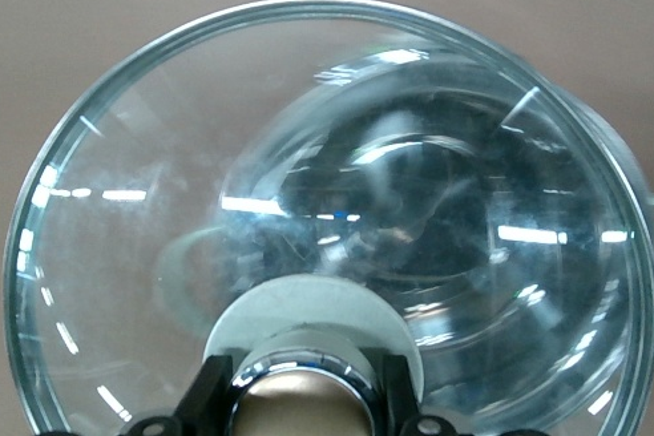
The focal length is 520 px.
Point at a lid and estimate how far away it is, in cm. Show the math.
Pixel: (355, 141)
Endpoints: (16, 210), (652, 248)
Size in pixels = sqrt((652 - 16)^2 + (248 - 210)^2) = 637 px
Physical size ≈ 22.8 cm
Distance = focal length * physical size / size in pixels = 520 * 22.8 / 637 = 18.6 cm
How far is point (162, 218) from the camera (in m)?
0.20
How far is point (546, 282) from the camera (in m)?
0.19
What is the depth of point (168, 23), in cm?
38.9
